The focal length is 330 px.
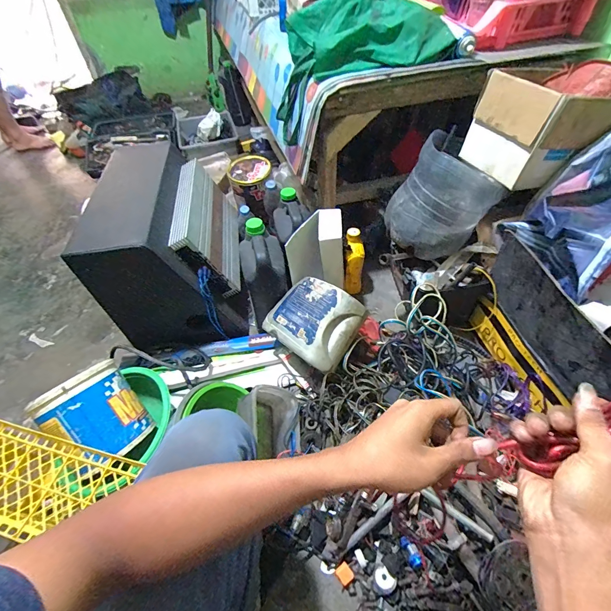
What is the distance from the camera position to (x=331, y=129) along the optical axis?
831 mm

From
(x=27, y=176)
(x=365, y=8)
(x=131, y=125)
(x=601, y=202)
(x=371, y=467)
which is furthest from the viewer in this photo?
(x=131, y=125)

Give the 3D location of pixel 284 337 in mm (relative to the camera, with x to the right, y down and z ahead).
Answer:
(-54, 82, 845)

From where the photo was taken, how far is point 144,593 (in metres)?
0.38

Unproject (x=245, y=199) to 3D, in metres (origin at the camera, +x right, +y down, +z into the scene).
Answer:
(-0.205, -0.358, 1.119)

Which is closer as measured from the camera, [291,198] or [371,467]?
[371,467]

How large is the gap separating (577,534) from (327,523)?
54.0cm

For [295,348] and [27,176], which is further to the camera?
[27,176]

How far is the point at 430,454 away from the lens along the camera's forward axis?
0.980 feet

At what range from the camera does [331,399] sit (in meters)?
0.81

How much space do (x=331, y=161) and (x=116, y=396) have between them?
2.566 feet

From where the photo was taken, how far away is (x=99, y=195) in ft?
2.86

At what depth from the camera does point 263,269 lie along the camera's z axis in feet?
2.78

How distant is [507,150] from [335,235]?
0.42m

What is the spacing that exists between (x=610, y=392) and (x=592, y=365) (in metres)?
0.05

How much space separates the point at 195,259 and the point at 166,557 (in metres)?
0.69

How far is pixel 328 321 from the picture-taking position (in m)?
0.79

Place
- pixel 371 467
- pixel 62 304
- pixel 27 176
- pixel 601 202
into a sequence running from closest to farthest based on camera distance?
1. pixel 371 467
2. pixel 601 202
3. pixel 62 304
4. pixel 27 176

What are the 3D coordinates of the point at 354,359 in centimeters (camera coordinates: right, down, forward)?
(12.9, 14.2, 87.4)

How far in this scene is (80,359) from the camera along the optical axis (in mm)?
1033

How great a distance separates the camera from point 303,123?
839 mm

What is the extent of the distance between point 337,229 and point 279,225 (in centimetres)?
22.9

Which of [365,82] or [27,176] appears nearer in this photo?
[365,82]
